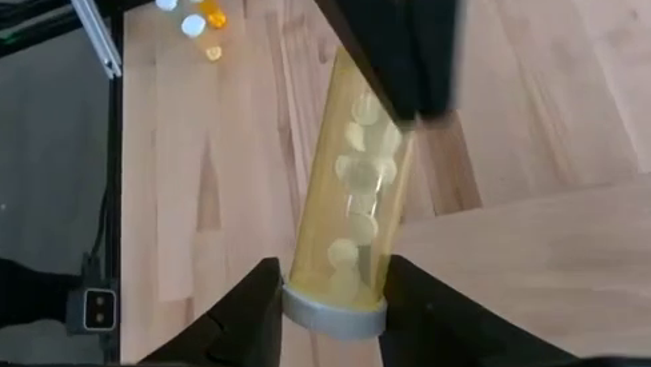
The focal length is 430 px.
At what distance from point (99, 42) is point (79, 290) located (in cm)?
33.5

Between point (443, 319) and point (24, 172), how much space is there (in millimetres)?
2091

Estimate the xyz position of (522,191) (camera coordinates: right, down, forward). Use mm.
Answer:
(181, 8, 414)

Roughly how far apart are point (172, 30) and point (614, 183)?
0.535m

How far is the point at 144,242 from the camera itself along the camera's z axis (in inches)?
19.31

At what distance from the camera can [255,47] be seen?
1.763 feet

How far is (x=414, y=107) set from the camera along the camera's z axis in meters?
0.088

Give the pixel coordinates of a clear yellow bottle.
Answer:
(355,188)

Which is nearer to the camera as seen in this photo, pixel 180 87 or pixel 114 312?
pixel 114 312

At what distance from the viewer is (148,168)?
521 millimetres

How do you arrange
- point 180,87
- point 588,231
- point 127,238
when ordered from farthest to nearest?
point 180,87 > point 127,238 > point 588,231

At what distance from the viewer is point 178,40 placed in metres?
0.572

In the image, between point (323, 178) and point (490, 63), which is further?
point (490, 63)

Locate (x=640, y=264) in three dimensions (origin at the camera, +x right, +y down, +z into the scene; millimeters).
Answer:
(171, 45, 245)

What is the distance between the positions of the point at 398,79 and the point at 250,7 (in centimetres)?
52.6

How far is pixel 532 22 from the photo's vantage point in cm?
46.1

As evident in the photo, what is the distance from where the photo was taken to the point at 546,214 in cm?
26.3

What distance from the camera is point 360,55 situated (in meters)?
0.088
